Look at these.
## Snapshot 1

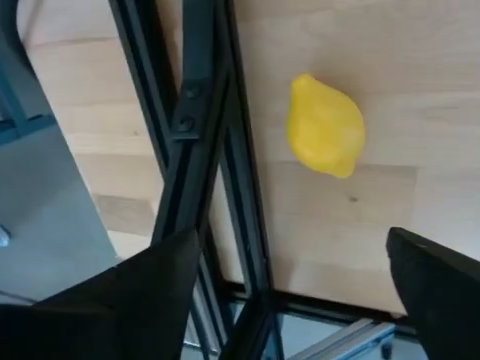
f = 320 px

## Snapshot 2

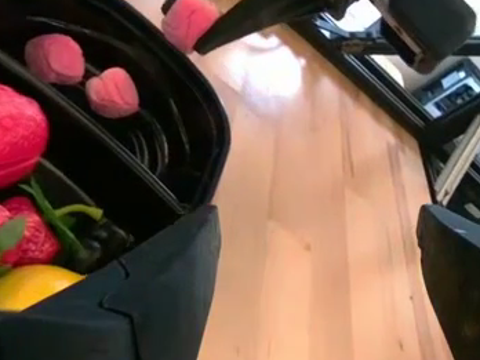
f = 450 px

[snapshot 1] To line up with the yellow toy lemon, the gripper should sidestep right.
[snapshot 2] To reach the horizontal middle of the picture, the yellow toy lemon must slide right.
